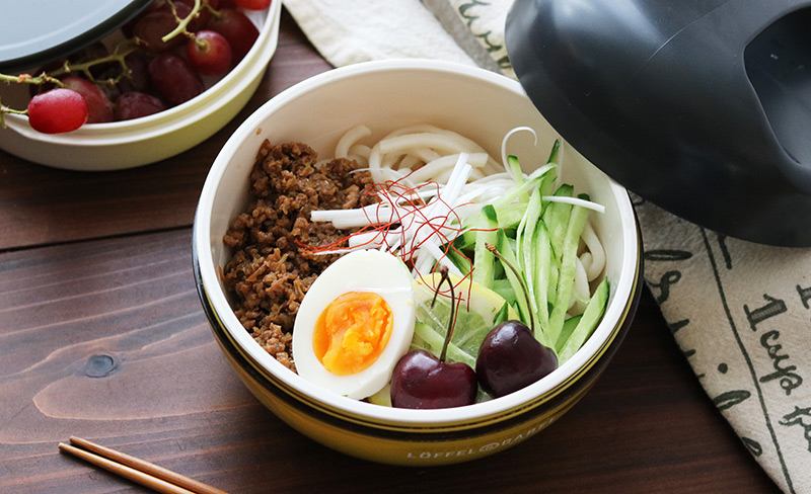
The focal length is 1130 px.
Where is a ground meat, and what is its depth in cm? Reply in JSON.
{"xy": [284, 236], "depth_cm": 41.0}
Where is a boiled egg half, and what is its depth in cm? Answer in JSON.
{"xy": [355, 324], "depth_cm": 37.3}
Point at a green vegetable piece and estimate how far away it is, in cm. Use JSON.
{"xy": [567, 269], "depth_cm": 40.0}
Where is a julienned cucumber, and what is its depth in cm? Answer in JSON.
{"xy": [534, 256], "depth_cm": 40.0}
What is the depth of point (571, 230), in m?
0.41
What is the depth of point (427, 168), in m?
0.44
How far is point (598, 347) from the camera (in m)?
0.35
